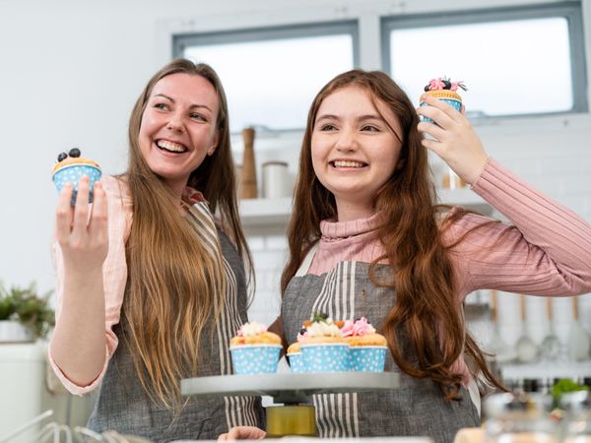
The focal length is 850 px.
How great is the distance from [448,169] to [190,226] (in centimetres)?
246

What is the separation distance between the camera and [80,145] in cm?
472

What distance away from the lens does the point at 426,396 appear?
5.88 ft

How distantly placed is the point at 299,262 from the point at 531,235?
2.06 ft

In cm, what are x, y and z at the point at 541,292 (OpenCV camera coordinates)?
(54, 16, 189)

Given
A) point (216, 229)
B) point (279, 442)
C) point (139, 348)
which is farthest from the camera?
point (216, 229)

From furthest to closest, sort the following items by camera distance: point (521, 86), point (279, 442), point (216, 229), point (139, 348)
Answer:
point (521, 86) > point (216, 229) > point (139, 348) > point (279, 442)

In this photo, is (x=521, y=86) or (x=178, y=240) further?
(x=521, y=86)

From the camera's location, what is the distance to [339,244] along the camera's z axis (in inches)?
80.5

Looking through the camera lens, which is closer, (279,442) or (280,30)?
(279,442)

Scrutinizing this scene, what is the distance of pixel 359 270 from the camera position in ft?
6.33

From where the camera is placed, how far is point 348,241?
6.65 ft

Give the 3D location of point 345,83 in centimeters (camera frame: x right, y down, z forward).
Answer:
(12, -34, 213)

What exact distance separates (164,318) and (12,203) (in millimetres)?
3119

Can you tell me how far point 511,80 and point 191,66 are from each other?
8.90ft

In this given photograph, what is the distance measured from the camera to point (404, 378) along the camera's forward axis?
70.6 inches

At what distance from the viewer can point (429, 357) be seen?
1.79 m

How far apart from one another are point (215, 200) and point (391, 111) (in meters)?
0.66

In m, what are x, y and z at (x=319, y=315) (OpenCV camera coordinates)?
(0.05, 0.18, 1.65)

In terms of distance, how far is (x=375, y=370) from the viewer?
1.64 meters

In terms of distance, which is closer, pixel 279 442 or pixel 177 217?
pixel 279 442

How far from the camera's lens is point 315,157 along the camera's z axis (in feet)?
6.75

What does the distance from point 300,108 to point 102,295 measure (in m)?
3.30
